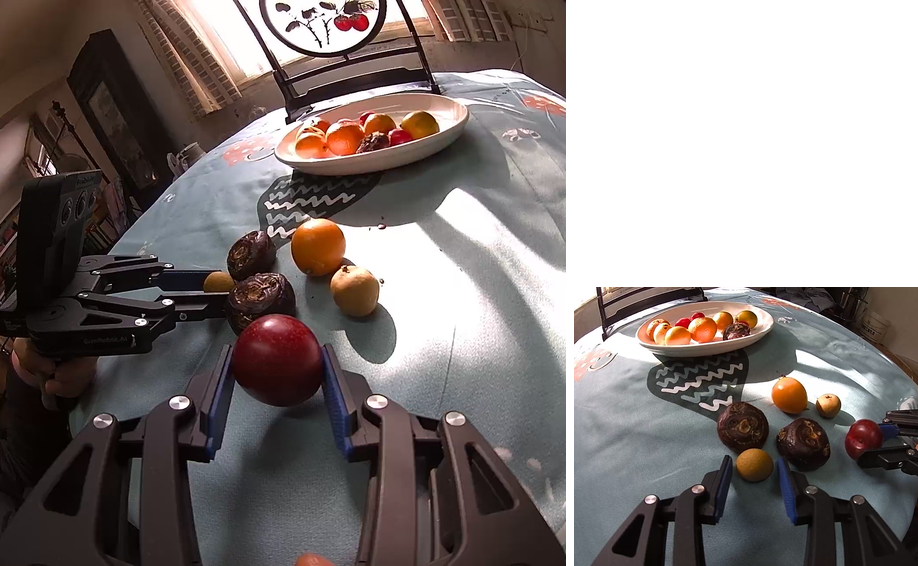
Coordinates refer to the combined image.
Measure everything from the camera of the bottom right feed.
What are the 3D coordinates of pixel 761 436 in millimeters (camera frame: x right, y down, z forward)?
(12, 8, 130)

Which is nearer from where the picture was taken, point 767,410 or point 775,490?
point 775,490

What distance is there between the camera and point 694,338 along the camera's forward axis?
0.210 metres

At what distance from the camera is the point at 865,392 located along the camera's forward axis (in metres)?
0.194

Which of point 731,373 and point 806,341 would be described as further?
point 806,341

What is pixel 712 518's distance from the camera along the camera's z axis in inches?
2.66

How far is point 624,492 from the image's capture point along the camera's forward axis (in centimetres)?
10.5

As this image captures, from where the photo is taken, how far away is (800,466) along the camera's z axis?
4.85 inches

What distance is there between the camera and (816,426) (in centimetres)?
13.1

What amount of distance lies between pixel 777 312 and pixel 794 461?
394 millimetres

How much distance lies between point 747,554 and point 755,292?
0.766 meters

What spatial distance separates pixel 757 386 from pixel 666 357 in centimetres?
14.9

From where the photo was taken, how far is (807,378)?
201 mm

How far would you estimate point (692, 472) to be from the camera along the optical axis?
125 millimetres

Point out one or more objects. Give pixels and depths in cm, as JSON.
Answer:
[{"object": "light blue patterned cloth", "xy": [623, 422], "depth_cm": 14.3}, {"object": "small tan pear-like fruit", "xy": [828, 405], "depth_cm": 15.1}, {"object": "small yellow-brown fruit", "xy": [754, 464], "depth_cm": 11.3}, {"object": "white oval plate", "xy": [754, 339], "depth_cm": 19.9}, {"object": "white bucket", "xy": [873, 326], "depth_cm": 78.9}]

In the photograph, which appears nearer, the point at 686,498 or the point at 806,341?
the point at 686,498

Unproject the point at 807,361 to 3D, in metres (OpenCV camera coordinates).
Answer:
(0.095, -0.101, 0.223)

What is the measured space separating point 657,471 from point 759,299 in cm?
57.1
